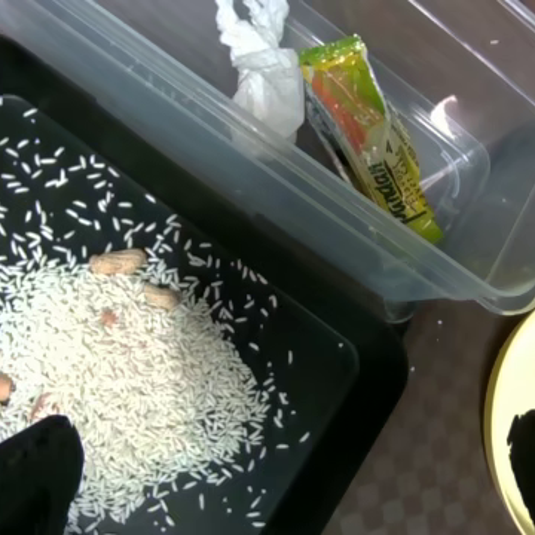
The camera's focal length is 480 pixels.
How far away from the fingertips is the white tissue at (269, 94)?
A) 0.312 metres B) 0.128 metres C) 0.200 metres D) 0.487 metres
C)
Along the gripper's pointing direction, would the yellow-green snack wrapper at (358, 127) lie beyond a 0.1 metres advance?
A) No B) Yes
B)
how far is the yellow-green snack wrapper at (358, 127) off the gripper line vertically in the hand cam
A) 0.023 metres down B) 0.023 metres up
B)
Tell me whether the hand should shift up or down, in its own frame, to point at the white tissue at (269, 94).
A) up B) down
A)
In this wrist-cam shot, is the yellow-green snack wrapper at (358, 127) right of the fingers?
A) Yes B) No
A)
